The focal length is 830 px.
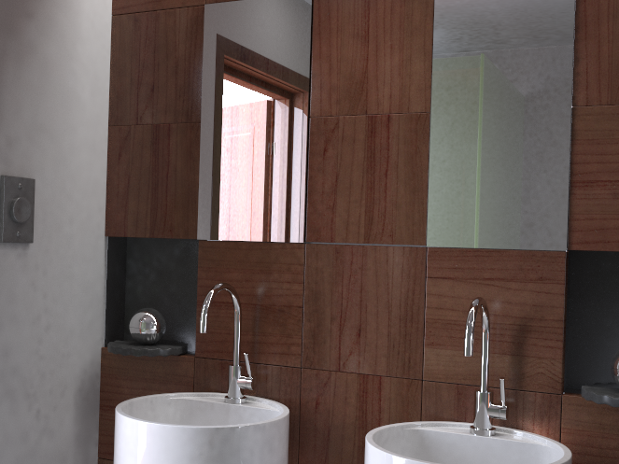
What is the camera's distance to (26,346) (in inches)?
81.6

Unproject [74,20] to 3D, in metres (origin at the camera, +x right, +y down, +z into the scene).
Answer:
(-0.63, -0.57, 2.22)

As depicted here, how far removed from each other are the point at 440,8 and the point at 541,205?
20.6 inches

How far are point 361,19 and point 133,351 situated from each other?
40.9 inches

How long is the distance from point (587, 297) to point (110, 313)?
4.28 ft

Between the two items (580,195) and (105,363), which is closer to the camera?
(580,195)

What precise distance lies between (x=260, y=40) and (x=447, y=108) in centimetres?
54

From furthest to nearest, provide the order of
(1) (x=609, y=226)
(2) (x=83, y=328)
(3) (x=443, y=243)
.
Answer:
1. (2) (x=83, y=328)
2. (3) (x=443, y=243)
3. (1) (x=609, y=226)

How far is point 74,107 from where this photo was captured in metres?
2.22

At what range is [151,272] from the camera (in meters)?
2.43

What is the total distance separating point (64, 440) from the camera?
2.22 m

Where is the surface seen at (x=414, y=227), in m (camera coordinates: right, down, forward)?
(0.25, -0.01, 1.99)

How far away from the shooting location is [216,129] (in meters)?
2.21

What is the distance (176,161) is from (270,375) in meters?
0.64

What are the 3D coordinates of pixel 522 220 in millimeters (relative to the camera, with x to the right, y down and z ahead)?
(479, -25, 1887)

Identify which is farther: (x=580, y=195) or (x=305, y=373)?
(x=305, y=373)

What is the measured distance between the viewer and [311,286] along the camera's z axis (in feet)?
6.88

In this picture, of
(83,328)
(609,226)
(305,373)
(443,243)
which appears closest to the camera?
(609,226)

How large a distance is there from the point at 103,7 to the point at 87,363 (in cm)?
101

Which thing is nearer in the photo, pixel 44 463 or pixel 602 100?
pixel 602 100

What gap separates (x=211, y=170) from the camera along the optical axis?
2.21 metres

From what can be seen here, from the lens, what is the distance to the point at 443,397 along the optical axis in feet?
6.41

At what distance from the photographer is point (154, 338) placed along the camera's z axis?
2243 mm
